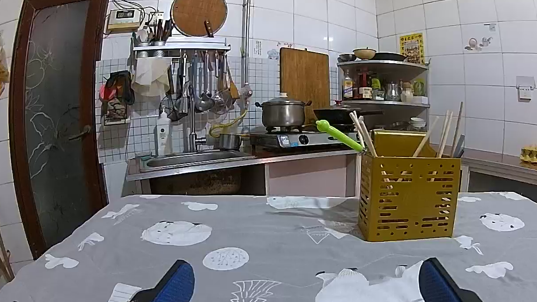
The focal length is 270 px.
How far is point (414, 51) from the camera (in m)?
2.006
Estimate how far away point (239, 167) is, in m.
1.252
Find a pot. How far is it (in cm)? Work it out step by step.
Position in the image: (281, 112)
Edges: (283, 97), (283, 127)
Span in the image = 127 − 97 = 30 px
Physical span ≈ 16.7 cm
Distance from the camera = focal length × physical span / span in the image = 270 × 16.7 / 30 = 150.3 cm
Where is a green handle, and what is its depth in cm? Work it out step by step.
Position in the image: (323, 124)
Edges: (316, 121), (360, 151)
Span in the image = √((360 − 316)² + (151 − 121)²) = 53 px
Physical span ≈ 8.1 cm
Distance from the camera = focal length × physical span / span in the image = 270 × 8.1 / 53 = 41.3 cm
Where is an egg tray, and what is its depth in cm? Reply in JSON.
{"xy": [534, 154], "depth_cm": 116.8}
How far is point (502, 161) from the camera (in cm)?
122.6
